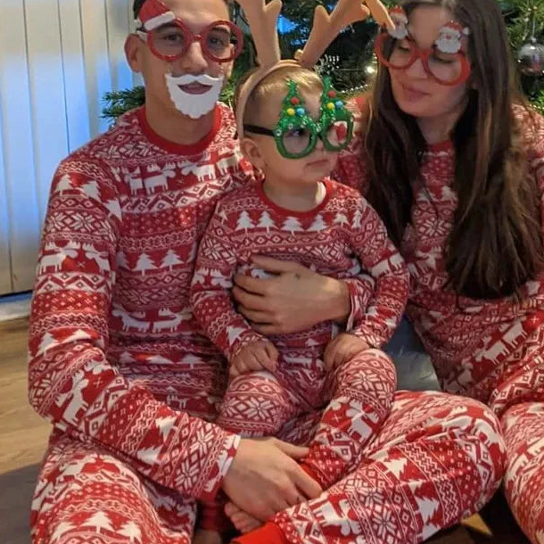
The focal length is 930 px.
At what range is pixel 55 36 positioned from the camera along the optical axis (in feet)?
9.72

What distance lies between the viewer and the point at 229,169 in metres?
1.56

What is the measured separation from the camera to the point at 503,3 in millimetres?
2142

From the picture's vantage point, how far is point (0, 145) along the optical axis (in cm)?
295

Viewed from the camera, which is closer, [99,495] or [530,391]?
[99,495]

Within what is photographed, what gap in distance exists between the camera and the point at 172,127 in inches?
59.9

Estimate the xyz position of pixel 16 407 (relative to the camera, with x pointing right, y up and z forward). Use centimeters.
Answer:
(-58, -31, 214)

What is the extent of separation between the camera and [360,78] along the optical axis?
7.32 ft

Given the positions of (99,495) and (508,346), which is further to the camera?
(508,346)

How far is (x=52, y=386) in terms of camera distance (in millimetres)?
1334

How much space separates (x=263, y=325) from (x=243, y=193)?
0.70 feet

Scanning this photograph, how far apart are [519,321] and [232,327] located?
0.52 meters

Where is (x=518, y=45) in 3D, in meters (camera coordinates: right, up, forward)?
(0.56, 0.51, 2.09)

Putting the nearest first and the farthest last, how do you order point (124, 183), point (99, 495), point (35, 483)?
point (99, 495) < point (124, 183) < point (35, 483)

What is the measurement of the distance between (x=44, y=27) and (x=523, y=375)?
79.3 inches

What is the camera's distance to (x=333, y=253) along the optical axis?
1531mm

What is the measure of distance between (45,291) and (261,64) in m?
0.50

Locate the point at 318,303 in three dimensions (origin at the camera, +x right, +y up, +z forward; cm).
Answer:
(8, -5, 149)

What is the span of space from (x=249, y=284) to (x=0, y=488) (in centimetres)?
64

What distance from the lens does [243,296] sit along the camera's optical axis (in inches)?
59.2

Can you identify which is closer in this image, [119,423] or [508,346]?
[119,423]

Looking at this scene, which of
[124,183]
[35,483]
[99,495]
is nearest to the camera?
[99,495]

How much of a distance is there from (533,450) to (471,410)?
118 millimetres
